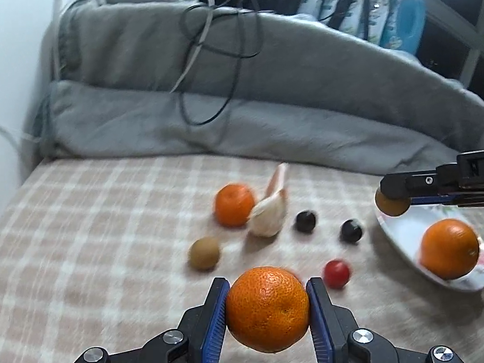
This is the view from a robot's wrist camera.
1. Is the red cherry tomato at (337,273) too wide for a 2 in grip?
no
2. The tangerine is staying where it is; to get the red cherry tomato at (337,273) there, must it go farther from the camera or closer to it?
closer
